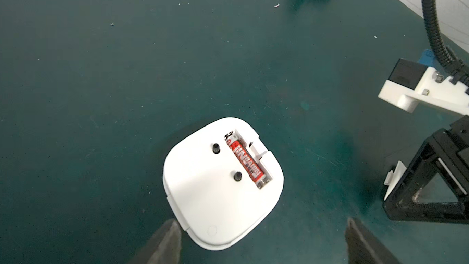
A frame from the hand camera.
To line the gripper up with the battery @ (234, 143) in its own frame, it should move 2.5 centimetres to the left and 3.2 centimetres down.
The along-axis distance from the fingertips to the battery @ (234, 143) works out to 10.8 centimetres.
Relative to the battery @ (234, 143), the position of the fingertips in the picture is lower.
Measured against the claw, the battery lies left.
